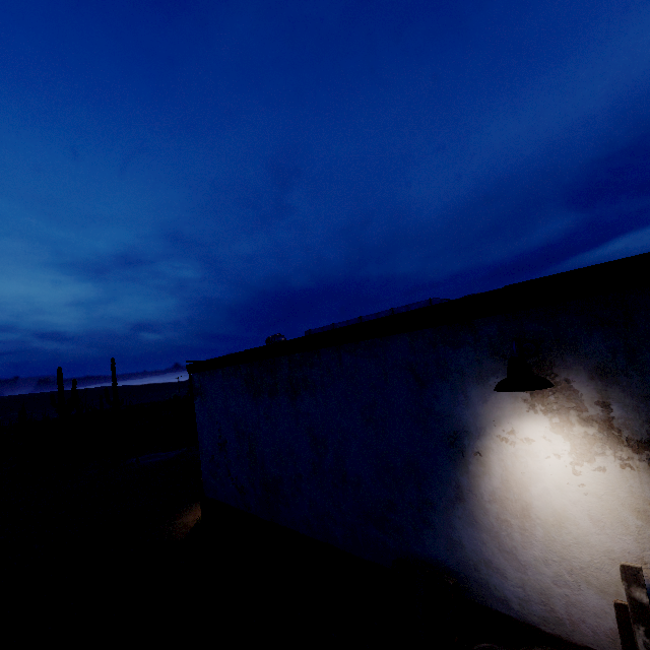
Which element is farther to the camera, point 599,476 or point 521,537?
point 521,537

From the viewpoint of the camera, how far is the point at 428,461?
4.06 metres

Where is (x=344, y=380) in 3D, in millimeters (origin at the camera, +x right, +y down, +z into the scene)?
(304, 850, 4988)

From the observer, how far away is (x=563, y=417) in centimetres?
309

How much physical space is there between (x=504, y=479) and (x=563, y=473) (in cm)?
56

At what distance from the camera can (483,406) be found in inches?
141

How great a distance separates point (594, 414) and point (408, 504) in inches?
96.2

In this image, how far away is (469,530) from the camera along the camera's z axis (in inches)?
147

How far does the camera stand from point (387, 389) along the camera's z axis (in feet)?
14.6

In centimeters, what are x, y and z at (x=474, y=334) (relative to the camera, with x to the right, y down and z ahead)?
(167, 11, 363)

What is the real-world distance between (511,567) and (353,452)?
2.21 m

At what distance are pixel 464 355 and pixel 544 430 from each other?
1.03 meters

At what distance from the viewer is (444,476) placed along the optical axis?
3.92 m

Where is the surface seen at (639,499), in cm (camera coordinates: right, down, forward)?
(265, 147, 274)

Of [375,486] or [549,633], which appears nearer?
[549,633]

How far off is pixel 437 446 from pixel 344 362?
1.73 meters

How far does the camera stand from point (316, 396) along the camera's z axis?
214 inches

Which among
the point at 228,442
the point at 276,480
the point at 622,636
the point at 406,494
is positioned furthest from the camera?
the point at 228,442

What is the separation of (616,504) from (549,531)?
673 mm

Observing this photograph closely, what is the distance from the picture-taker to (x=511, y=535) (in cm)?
343

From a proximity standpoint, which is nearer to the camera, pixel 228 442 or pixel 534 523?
pixel 534 523

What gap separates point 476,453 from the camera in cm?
365

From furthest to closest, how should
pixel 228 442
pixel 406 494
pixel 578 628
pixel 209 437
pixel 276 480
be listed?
pixel 209 437, pixel 228 442, pixel 276 480, pixel 406 494, pixel 578 628
